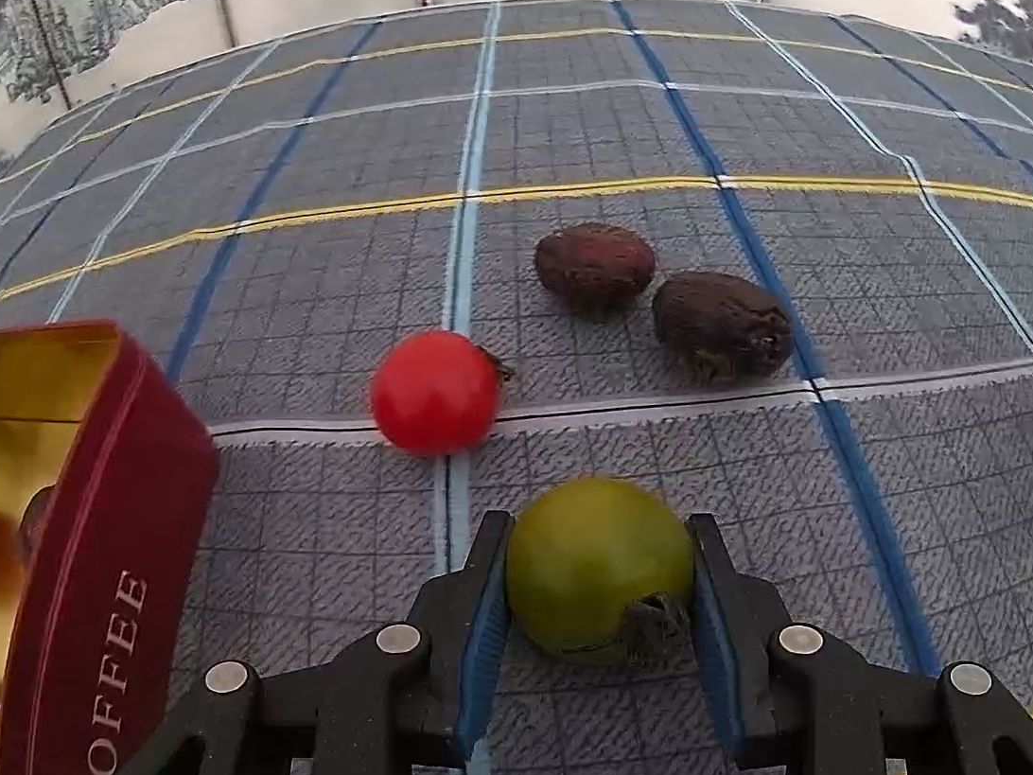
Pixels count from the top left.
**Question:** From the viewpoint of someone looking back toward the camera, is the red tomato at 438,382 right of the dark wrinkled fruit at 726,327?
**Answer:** Yes.

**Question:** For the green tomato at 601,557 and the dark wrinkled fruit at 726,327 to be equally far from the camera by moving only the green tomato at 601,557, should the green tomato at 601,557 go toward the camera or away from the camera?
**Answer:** Away from the camera.

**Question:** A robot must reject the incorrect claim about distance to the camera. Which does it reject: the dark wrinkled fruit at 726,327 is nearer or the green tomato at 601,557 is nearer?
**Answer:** The dark wrinkled fruit is nearer.

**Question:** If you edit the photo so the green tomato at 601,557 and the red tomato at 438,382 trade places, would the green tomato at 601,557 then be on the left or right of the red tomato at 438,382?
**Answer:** Left.

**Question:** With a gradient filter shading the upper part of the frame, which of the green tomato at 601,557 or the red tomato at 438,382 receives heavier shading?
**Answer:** The red tomato.

